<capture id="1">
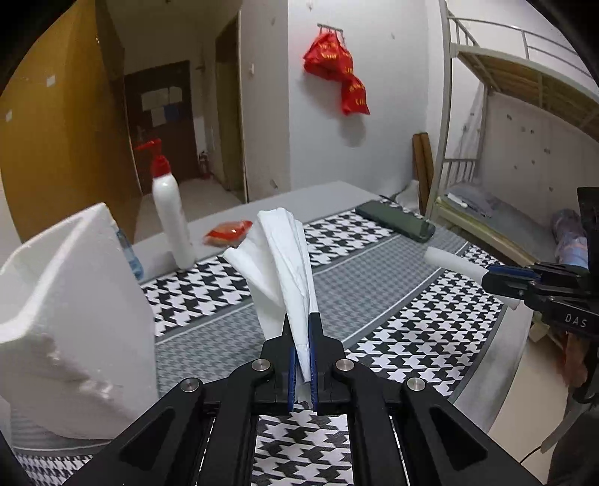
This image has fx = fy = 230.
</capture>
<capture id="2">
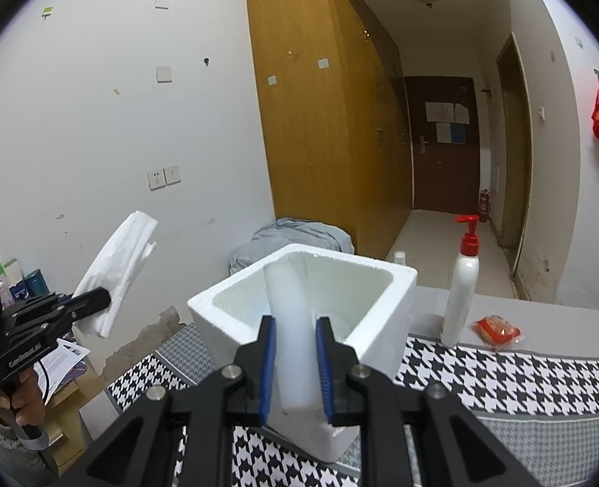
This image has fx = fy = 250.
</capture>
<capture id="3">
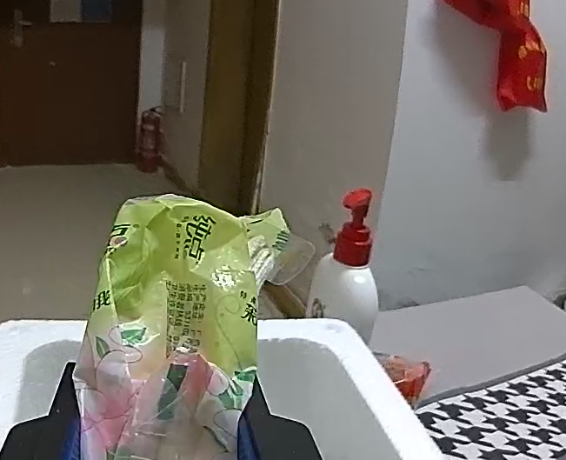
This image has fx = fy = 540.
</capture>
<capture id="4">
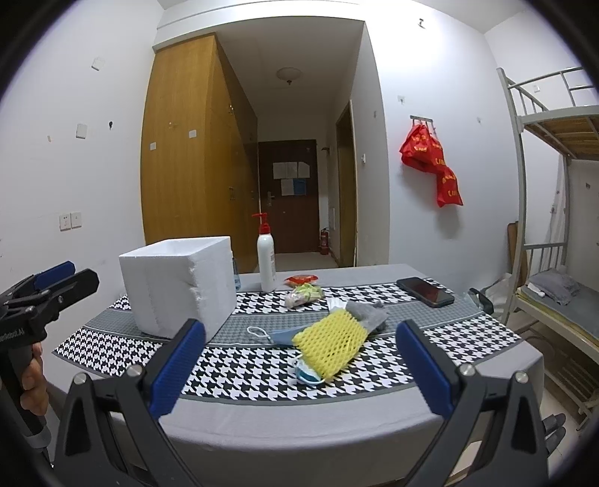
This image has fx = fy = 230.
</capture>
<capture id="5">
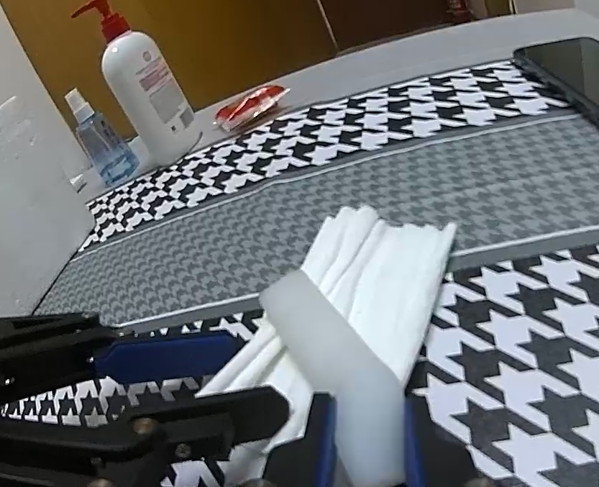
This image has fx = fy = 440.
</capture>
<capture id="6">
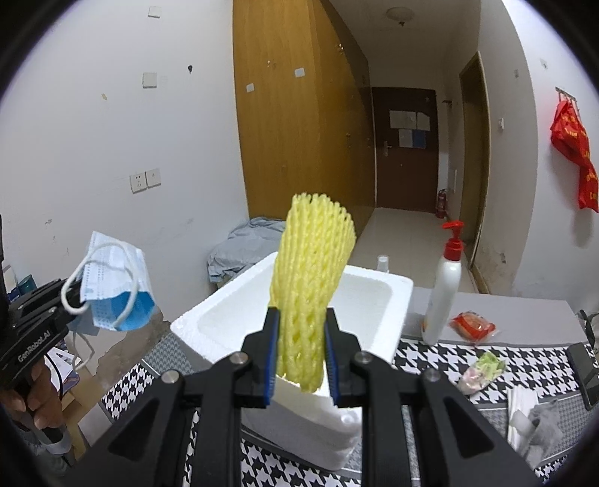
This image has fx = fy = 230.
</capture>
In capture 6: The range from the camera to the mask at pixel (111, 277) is 8.9cm.
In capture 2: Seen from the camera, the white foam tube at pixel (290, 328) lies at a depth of 12.0cm.
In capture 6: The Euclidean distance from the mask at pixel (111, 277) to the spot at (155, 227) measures 108.6cm.
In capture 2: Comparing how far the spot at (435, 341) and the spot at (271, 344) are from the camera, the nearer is the spot at (271, 344).
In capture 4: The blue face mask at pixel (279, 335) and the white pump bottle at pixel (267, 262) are 24.5cm apart.
